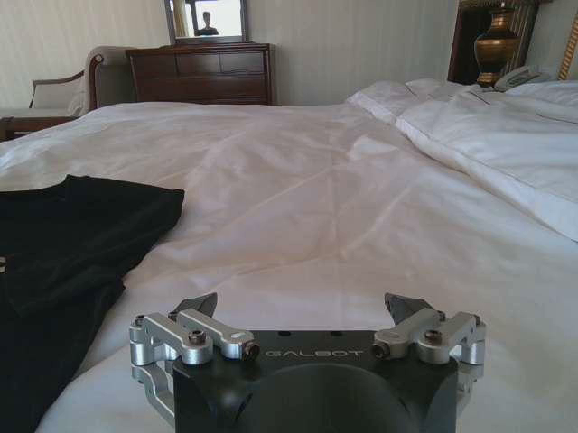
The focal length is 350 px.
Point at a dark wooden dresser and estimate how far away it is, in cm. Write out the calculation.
Location: (215, 72)
Endpoints: (133, 73), (272, 73)
Apparent size = 272 - 133 = 139 px
Actual size ~ 113.7 cm
Depth = focal length * actual size / apparent size = 350 * 113.7 / 139 = 286.3 cm
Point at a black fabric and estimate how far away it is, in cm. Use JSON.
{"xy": [73, 234], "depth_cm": 45.1}
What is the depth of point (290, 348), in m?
0.129
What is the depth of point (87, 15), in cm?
313.5
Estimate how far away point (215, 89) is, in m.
2.873
